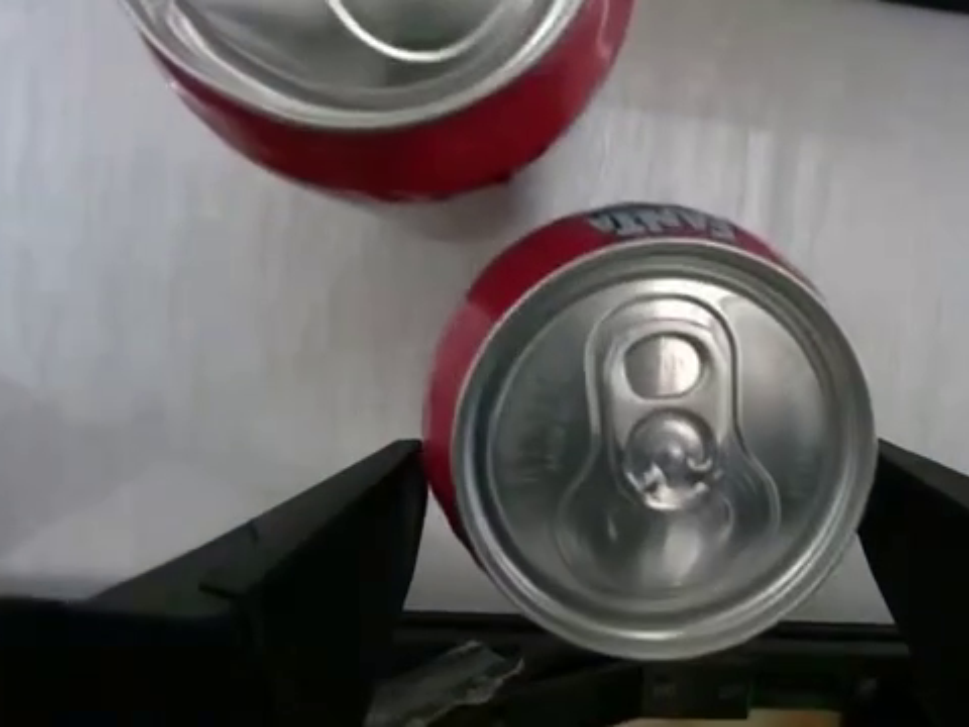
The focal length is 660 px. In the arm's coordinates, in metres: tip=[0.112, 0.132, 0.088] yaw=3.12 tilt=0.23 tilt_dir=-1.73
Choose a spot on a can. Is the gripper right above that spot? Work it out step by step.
Can: at (651, 441)
Spot straight below the gripper: (645, 475)
Gap right in the image: about -0.002 m
Gap up in the image: about 0.012 m
Image right, in the arm's axes = (cos(yaw), sin(yaw)) = (cos(3.12), sin(3.12)) = (-1.000, 0.022)
Image up, in the arm's axes = (-sin(yaw), cos(yaw)) = (-0.022, -1.000)
Move = gap right * image right + gap up * image up = -0.002 * (-1.000, 0.022) + 0.012 * (-0.022, -1.000) = (0.002, -0.012) m
New position = tip + move = (0.112, 0.132) + (0.002, -0.012) = (0.114, 0.120) m
Length of the move = sqrt(0.002^2 + (-0.012)^2) = 0.012 m
Lined up (within 0.02 m)? 0.012 < 0.02, so yes
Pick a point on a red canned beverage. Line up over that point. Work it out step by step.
Red canned beverage: at (394, 99)
Spot straight below the gripper: (645, 475)
Gap right in the image: about -0.031 m
Gap up in the image: about 0.051 m
Image right, in the arm's axes = (cos(yaw), sin(yaw)) = (cos(3.12), sin(3.12)) = (-1.000, 0.022)
Image up, in the arm's axes = (-sin(yaw), cos(yaw)) = (-0.022, -1.000)
Move = gap right * image right + gap up * image up = -0.031 * (-1.000, 0.022) + 0.051 * (-0.022, -1.000) = (0.030, -0.052) m
New position = tip + move = (0.112, 0.132) + (0.030, -0.052) = (0.142, 0.080) m
Length of the move = sqrt(0.030^2 + (-0.052)^2) = 0.060 m
Lined up already (within 0.02 m)? 0.060 >= 0.02, so no
